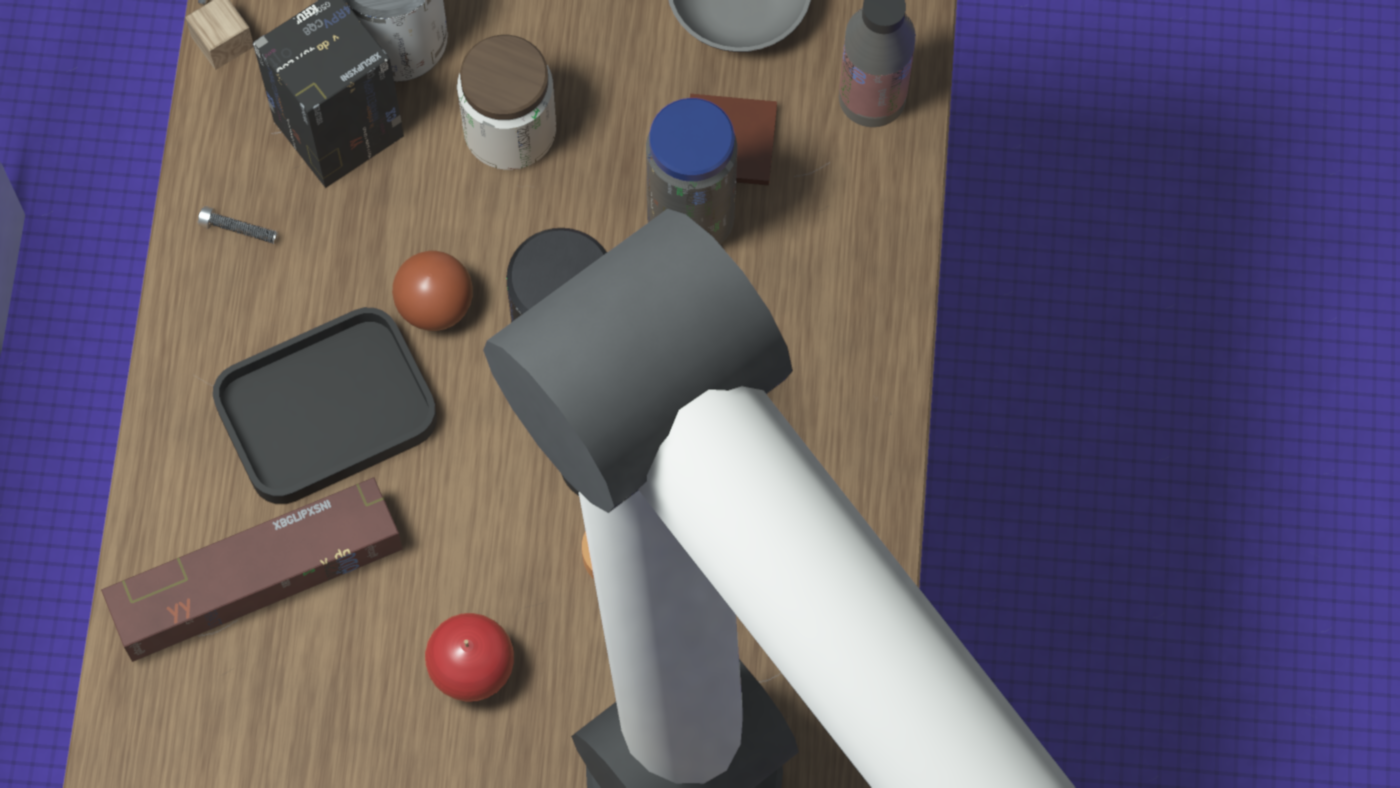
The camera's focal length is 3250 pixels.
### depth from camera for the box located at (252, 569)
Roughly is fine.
The box located at (252, 569) is at a depth of 2.2 metres.

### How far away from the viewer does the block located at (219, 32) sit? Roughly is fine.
The camera is separated from the block located at (219, 32) by 2.4 metres.

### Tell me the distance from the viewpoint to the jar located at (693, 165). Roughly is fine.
The camera's distance to the jar located at (693, 165) comes out to 2.2 metres.

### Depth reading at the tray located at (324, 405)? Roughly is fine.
The tray located at (324, 405) lies at roughly 2.3 metres from the camera.

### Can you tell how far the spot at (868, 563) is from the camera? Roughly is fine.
The image puts the spot at (868, 563) at a depth of 1.5 metres.

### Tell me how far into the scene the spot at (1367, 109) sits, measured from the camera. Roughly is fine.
From where the picture was taken, the spot at (1367, 109) is about 3.1 metres away.

